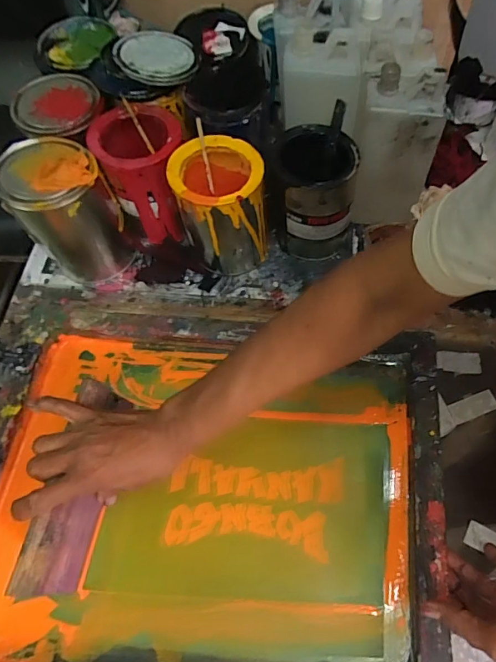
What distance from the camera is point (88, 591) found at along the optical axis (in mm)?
465

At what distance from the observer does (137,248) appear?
66.4 cm

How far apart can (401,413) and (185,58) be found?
1.723 feet

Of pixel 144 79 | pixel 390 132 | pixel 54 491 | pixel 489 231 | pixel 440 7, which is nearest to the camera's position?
pixel 489 231

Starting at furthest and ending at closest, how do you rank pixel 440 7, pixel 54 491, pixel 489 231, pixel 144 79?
pixel 440 7 → pixel 144 79 → pixel 54 491 → pixel 489 231

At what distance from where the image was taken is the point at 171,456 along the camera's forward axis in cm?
42.1

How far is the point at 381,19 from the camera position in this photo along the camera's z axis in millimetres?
534

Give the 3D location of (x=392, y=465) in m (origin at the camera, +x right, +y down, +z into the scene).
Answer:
(0.171, 0.157, 0.472)

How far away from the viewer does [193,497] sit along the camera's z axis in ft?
1.62

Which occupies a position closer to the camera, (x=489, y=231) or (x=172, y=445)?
(x=489, y=231)

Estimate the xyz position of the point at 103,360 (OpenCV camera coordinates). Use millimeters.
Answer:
(-170, 40, 584)

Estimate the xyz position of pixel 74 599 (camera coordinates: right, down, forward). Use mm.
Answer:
(-165, 271, 464)

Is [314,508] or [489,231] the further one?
[314,508]

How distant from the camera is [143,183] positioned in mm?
565

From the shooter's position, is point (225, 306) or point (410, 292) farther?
point (225, 306)

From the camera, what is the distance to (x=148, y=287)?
630 mm

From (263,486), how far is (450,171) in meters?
0.53

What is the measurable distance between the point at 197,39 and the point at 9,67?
1.732 ft

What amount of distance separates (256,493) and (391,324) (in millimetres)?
254

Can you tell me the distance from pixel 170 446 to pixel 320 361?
16.4 cm

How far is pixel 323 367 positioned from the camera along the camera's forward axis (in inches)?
14.88

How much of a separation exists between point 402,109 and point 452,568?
503mm

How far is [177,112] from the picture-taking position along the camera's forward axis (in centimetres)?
61.2
